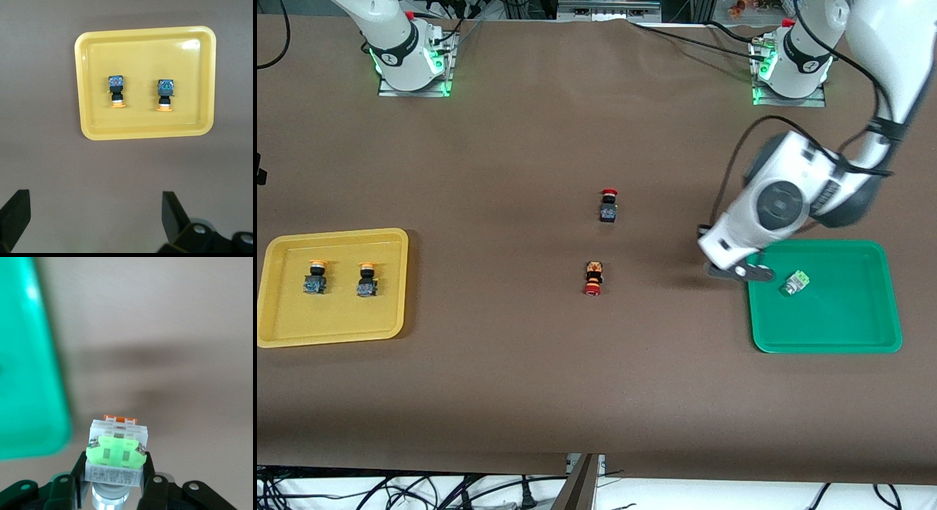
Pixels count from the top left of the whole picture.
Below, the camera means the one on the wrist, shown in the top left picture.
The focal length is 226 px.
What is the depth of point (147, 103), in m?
0.583
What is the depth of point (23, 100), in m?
0.584
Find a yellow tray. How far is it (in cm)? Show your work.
Location: (95, 125)
Endpoints: (78, 86), (214, 79)
Apparent span = sqrt((214 - 78)^2 + (86 - 79)^2) = 136 px
Real span ≈ 33.6 cm
Depth = focal length * real span / apparent span = 226 * 33.6 / 136 = 55.8 cm
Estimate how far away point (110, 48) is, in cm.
55.7
